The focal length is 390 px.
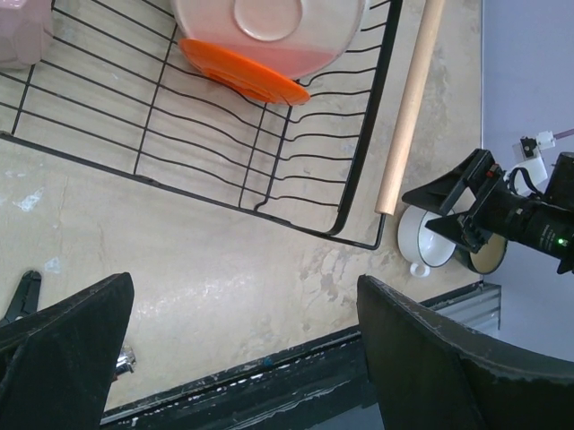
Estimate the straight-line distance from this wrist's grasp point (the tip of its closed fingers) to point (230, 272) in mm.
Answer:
367

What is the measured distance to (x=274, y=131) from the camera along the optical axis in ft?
1.73

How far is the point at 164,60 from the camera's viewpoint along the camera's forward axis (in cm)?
42.8

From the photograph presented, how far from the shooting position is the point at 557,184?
0.46 metres

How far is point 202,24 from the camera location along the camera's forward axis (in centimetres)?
40.8

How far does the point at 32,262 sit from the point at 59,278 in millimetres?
31

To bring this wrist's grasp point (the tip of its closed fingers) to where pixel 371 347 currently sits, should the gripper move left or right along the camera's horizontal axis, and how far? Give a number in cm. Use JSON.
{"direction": "right", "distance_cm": 4.4}

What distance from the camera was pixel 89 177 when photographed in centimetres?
40.3

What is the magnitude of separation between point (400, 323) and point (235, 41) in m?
0.40

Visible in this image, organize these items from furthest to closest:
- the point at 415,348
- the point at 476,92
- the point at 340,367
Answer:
the point at 476,92, the point at 340,367, the point at 415,348

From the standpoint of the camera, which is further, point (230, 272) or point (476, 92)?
point (476, 92)

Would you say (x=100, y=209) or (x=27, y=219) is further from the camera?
(x=100, y=209)

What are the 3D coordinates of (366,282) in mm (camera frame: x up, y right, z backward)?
(-23, 27, -134)

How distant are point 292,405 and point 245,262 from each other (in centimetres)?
23.5

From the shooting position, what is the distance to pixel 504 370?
0.206ft

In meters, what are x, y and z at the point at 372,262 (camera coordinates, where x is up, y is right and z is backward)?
(-0.080, 0.141, -0.651)

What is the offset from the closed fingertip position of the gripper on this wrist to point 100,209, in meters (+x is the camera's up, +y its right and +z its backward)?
(0.032, -0.189, -0.264)

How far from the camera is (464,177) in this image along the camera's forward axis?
0.52 metres

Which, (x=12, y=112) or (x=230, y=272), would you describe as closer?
(x=12, y=112)

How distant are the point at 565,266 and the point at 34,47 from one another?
58.7cm

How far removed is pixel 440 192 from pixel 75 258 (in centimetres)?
46.4

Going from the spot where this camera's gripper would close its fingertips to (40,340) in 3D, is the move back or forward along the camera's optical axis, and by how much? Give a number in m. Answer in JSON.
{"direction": "back", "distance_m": 0.066}

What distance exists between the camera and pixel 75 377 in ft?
0.32

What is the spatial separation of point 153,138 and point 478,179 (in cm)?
41.7

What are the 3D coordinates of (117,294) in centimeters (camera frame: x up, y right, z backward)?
(-2.7, -5.8, -12.7)

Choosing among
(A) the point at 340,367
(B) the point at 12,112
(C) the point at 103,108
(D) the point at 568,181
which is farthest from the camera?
(A) the point at 340,367

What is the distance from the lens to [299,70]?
0.46m
